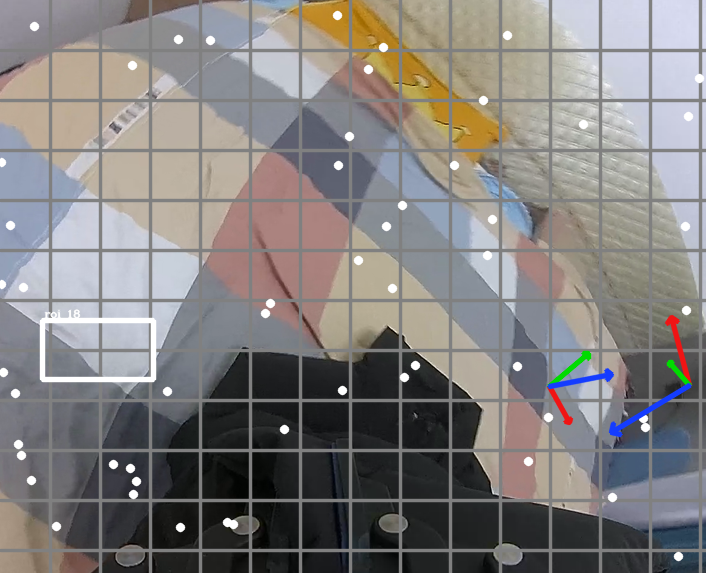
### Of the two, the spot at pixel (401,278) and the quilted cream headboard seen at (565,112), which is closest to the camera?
the spot at pixel (401,278)

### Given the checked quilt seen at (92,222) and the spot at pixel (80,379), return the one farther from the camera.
the checked quilt seen at (92,222)

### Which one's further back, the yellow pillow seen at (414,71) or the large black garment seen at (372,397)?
the yellow pillow

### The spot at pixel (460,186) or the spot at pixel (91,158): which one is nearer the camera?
the spot at pixel (91,158)

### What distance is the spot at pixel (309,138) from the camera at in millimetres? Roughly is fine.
approximately 602 millimetres

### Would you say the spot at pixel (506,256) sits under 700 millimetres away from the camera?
no

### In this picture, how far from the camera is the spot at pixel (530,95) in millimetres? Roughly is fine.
approximately 915 millimetres

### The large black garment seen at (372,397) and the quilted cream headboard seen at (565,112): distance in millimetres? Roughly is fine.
approximately 1031 millimetres

